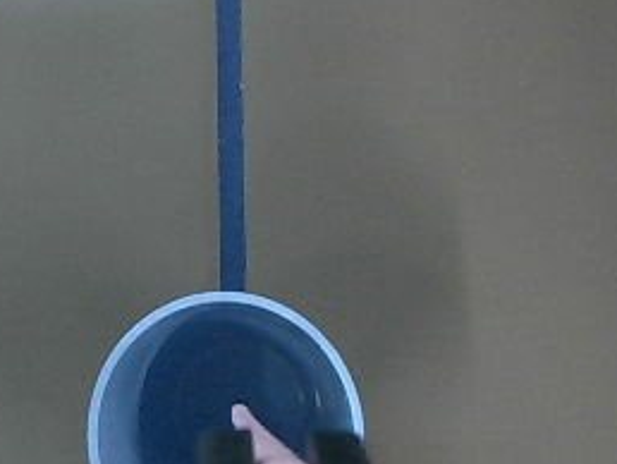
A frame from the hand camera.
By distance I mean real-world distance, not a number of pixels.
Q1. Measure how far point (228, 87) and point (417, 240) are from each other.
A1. approx. 94 millimeters

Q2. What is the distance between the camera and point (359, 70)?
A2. approx. 436 millimeters

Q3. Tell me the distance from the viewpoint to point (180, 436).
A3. approx. 406 millimeters

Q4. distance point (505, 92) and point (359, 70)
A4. approx. 56 millimeters

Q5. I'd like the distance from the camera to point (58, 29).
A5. approx. 437 millimeters

